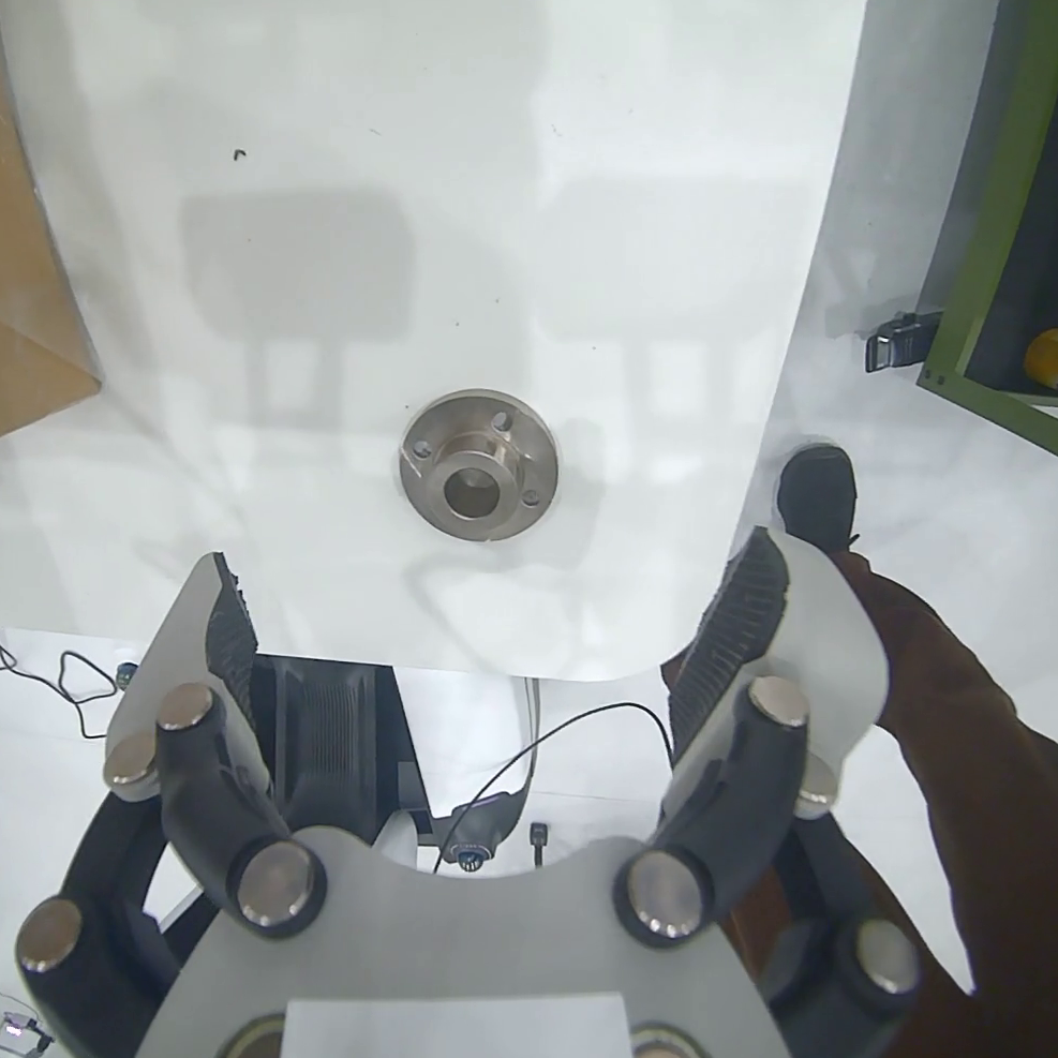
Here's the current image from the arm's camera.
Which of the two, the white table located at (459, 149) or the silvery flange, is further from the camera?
silvery flange
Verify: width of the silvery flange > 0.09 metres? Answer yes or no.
no
